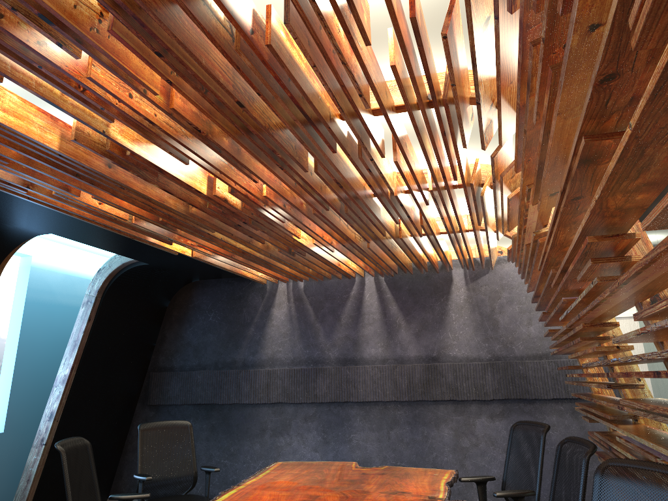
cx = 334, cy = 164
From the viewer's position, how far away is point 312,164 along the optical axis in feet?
14.1

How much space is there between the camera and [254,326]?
27.4 feet

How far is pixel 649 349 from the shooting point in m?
6.61

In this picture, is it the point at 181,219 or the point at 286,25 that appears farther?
the point at 181,219

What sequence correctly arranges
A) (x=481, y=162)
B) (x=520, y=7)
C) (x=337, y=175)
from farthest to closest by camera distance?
(x=481, y=162) > (x=337, y=175) > (x=520, y=7)

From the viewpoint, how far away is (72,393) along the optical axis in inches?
282

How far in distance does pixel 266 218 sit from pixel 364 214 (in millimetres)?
885

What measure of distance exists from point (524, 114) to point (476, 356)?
5.44 metres

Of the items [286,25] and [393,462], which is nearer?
[286,25]

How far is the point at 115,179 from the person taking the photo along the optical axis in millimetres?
3990

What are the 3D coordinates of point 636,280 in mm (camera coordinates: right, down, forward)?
(1100, 422, 2081)

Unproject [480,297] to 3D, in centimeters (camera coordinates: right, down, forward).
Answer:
(196, 178, 764)

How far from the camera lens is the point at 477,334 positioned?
7493mm

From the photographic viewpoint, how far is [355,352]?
785cm

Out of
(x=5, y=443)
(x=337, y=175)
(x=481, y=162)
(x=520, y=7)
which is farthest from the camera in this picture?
(x=5, y=443)

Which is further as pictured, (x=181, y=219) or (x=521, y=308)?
(x=521, y=308)

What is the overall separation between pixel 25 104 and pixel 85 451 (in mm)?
2575

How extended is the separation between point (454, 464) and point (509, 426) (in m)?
0.83

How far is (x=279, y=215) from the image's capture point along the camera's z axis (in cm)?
507

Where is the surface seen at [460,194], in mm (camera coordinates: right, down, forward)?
(1470, 342, 6663)

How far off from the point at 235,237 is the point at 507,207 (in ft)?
8.77

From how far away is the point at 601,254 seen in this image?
2621 millimetres

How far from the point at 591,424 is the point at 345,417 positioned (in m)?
3.03
